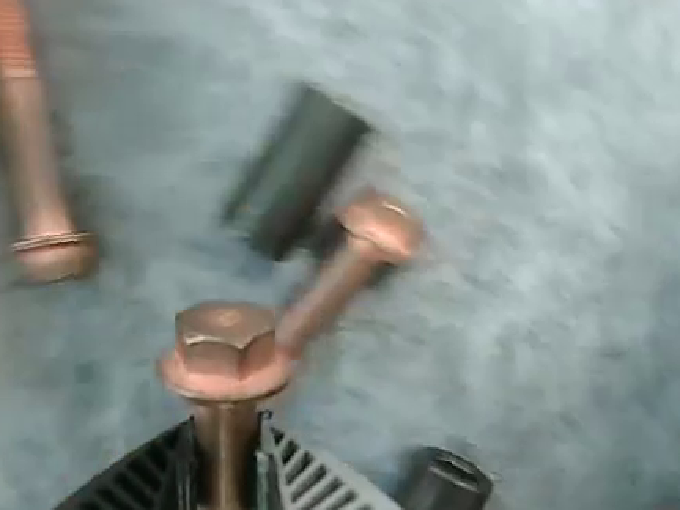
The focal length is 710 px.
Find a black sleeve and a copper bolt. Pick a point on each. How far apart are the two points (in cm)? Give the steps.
Black sleeve: at (298, 170), depth ≈ 14.6 cm
Copper bolt: at (224, 372), depth ≈ 10.8 cm
Offset in the image plane ≈ 4.2 cm
Depth offset = 14.6 - 10.8 = 3.8 cm
Straight-line distance = √(offset in the image plane² + depth offset²) = √(4.2² + 3.8²) = 5.7 cm
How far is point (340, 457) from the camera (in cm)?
17.3
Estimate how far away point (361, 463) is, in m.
0.173
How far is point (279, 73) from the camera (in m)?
0.163
